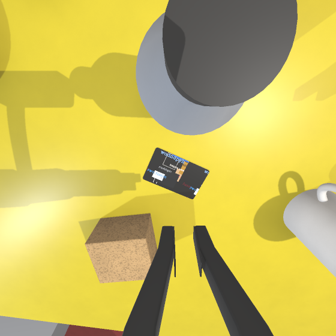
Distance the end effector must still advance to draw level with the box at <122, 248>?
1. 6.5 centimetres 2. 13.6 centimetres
1
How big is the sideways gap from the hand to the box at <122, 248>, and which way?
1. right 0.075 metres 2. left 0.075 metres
2
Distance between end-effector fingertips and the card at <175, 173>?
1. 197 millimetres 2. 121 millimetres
2
